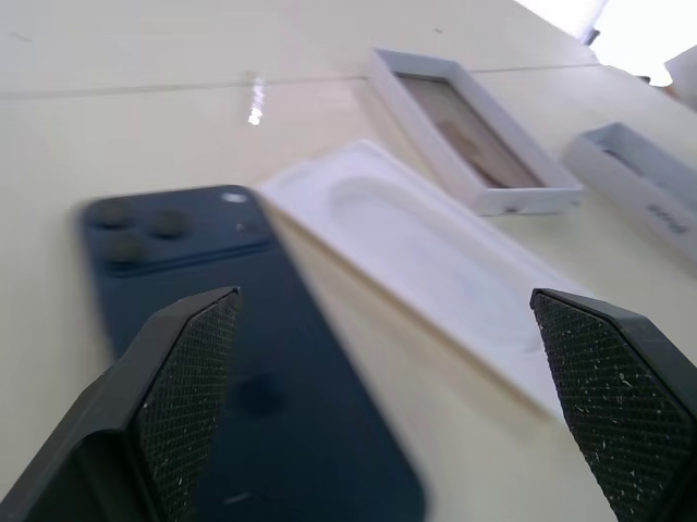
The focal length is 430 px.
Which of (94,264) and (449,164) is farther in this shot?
(449,164)

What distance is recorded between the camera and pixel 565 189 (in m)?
0.287

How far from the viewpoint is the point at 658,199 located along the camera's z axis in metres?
0.319

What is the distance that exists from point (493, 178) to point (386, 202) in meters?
0.103

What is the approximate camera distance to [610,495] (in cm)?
7.3

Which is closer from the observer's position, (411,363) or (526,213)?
(411,363)

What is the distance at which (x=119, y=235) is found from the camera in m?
0.160

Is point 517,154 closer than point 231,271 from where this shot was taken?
No

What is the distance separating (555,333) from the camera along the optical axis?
94mm

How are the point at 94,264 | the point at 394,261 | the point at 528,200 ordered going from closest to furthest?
1. the point at 94,264
2. the point at 394,261
3. the point at 528,200

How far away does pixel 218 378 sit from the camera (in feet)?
0.290

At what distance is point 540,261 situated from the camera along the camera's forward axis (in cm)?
24.4

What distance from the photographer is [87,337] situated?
0.145m

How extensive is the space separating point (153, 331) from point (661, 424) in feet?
0.265

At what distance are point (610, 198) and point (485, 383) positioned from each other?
252 mm

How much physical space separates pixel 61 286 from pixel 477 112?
0.333 metres

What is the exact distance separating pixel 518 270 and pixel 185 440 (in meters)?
0.195

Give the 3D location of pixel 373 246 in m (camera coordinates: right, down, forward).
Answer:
(0.012, -0.008, 0.209)

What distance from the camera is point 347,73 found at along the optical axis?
0.352m

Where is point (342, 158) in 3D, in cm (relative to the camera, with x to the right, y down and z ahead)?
(-0.3, -6.1, 24.9)

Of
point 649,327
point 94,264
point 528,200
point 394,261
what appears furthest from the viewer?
point 528,200

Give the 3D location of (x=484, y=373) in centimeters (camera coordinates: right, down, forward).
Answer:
(5.7, 4.6, 18.0)

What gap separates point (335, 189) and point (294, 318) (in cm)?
9.3
